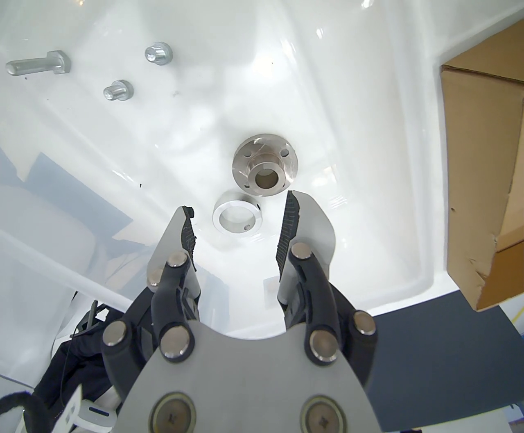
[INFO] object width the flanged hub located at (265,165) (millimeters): 55
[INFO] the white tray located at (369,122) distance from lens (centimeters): 14.9
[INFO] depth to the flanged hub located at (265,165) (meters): 0.150
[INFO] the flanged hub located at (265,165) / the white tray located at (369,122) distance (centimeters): 9.0
